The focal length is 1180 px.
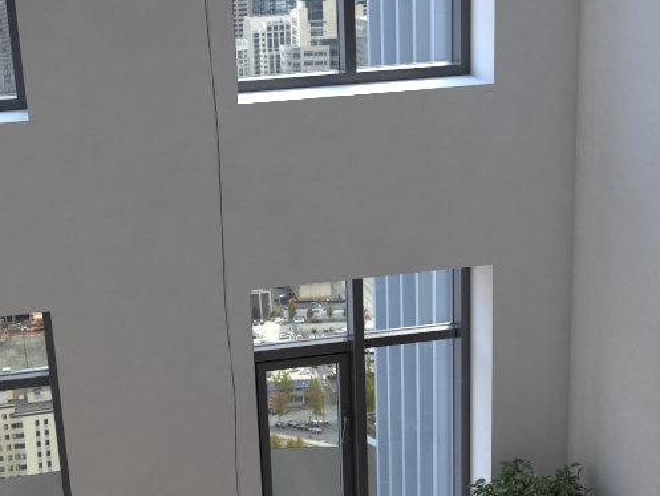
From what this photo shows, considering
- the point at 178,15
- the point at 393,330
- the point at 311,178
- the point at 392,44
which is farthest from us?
the point at 393,330

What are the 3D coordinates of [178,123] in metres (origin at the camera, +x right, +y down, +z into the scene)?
(-0.73, -0.60, 5.67)

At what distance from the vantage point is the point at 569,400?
657cm

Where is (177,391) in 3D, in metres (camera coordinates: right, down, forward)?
(-0.79, 0.74, 6.03)

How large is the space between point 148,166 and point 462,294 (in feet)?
6.53

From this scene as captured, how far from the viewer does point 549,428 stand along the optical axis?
6.59 m

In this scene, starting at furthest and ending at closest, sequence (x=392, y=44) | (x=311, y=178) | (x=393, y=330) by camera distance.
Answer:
(x=393, y=330) > (x=392, y=44) > (x=311, y=178)

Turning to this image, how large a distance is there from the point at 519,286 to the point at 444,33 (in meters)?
1.40

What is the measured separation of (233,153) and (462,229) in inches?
50.4

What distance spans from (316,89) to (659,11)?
1.72m

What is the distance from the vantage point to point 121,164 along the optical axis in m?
5.66

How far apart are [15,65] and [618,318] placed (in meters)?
3.22

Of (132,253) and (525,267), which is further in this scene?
(525,267)

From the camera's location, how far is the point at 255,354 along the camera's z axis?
650cm

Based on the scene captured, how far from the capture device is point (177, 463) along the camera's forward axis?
6134 millimetres

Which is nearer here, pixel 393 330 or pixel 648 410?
pixel 648 410

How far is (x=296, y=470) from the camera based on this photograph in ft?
22.4

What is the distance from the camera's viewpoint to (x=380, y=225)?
6.04 meters

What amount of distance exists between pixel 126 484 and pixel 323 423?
4.12ft

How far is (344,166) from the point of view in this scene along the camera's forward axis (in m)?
5.92

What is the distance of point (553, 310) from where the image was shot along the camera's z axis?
640 centimetres

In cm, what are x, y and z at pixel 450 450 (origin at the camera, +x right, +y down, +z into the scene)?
(72, 120, 703)
